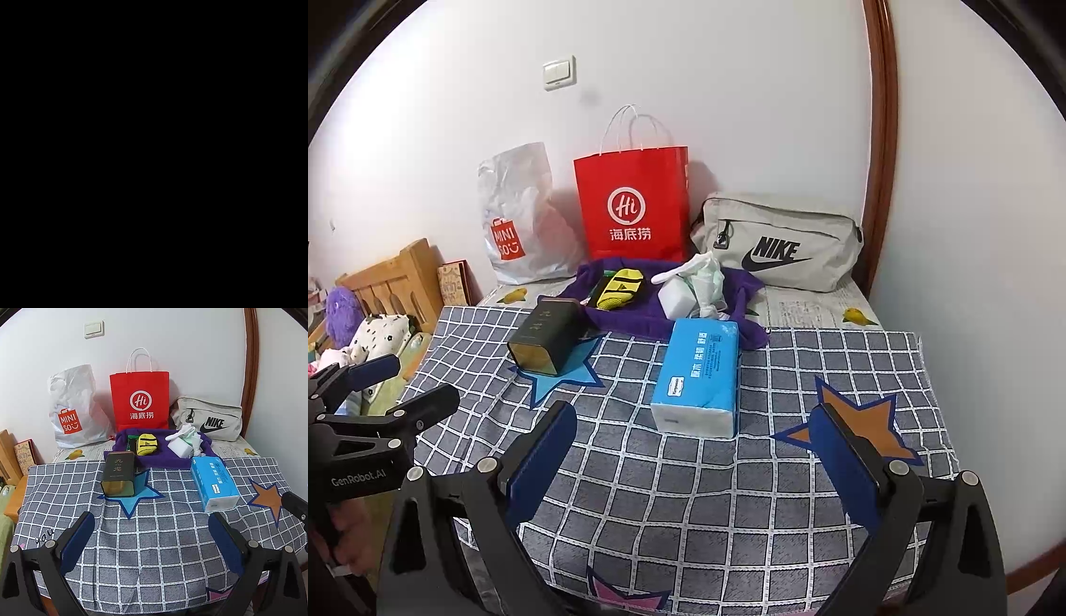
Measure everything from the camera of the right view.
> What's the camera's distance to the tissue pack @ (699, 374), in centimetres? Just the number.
32.4
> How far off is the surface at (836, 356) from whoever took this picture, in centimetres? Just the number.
41.1
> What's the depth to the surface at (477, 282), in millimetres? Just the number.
835
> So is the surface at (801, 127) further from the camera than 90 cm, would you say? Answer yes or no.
no
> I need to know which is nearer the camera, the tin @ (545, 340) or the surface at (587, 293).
tin @ (545, 340)
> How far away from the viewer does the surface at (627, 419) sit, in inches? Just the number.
13.2
